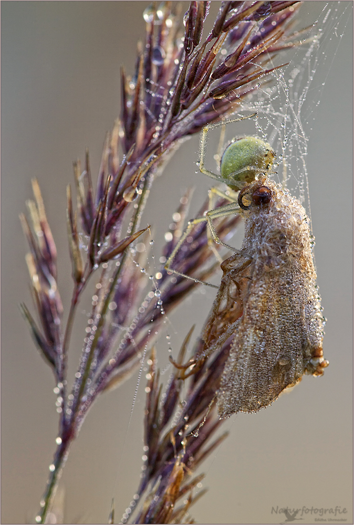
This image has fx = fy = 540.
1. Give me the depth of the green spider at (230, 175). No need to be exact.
4 cm
